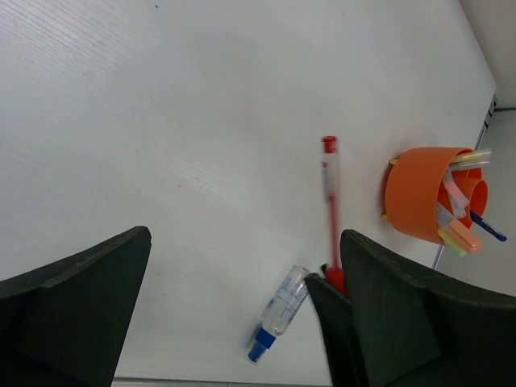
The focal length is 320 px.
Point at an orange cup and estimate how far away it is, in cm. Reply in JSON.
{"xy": [414, 179], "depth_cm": 44.3}
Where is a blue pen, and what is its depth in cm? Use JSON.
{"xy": [476, 217], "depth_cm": 43.7}
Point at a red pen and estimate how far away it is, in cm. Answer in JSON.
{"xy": [334, 273], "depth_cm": 19.6}
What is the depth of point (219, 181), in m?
0.330
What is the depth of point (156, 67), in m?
0.276
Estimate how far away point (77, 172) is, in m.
0.253
